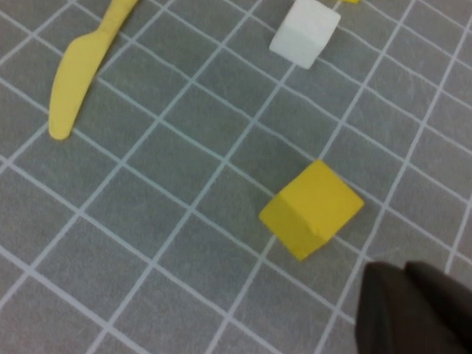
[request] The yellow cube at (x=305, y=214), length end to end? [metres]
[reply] roughly 0.048 metres
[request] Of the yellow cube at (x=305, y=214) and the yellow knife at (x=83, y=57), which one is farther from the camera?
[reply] the yellow knife
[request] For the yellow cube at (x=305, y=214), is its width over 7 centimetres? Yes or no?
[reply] no
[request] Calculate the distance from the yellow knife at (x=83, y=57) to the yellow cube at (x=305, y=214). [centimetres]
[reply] roughly 16.5 centimetres
